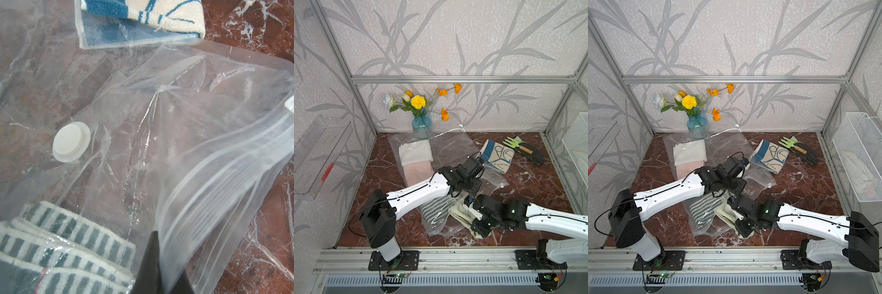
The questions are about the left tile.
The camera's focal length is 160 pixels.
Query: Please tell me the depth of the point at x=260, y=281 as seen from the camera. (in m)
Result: 0.223 m.
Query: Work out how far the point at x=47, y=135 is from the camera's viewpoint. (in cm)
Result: 25.0 cm.
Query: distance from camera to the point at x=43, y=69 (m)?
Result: 0.260 m.
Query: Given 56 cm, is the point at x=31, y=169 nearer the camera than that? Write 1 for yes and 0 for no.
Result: 1
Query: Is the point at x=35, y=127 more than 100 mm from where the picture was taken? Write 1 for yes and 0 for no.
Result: 1
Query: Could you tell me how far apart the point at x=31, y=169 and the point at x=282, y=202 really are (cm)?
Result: 37.0 cm.
